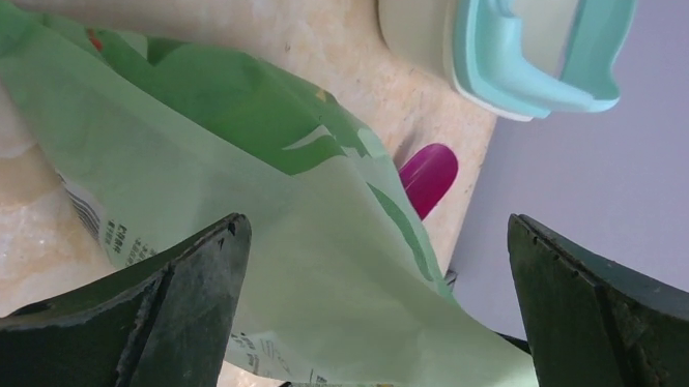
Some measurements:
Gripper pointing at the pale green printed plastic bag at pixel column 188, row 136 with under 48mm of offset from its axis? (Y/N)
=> N
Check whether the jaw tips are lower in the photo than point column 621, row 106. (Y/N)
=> Y
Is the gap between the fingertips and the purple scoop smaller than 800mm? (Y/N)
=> Y
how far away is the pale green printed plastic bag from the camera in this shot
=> around 154mm
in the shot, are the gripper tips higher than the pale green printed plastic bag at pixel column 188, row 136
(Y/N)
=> N
